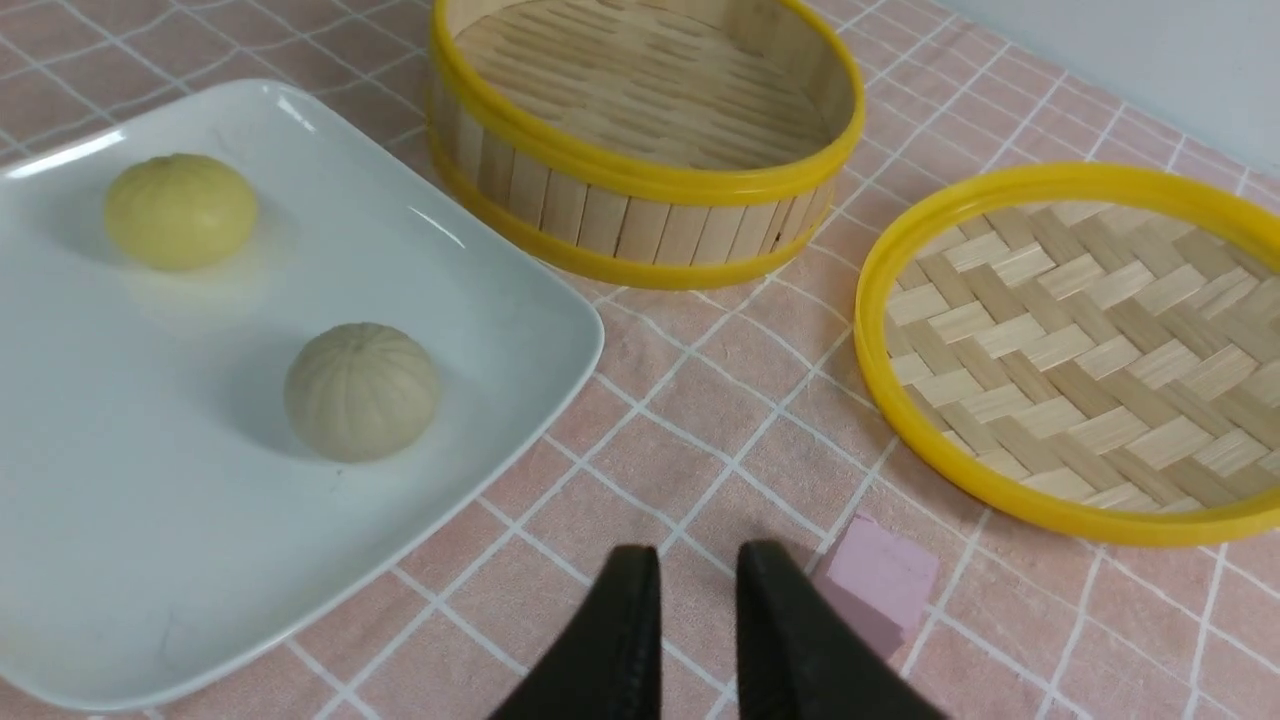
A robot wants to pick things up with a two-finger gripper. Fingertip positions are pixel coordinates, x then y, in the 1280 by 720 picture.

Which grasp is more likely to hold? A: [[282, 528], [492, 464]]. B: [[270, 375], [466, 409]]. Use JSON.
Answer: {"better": "B", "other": "misses"}

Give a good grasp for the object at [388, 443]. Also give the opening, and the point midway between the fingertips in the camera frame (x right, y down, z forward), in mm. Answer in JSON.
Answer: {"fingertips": [[253, 418], [468, 408]], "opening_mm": 75, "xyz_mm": [-110, 14, 338]}

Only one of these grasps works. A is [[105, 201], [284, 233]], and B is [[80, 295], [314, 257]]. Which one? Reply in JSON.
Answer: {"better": "A", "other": "slips"}

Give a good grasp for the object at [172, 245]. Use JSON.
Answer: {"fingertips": [[99, 217], [270, 246]]}

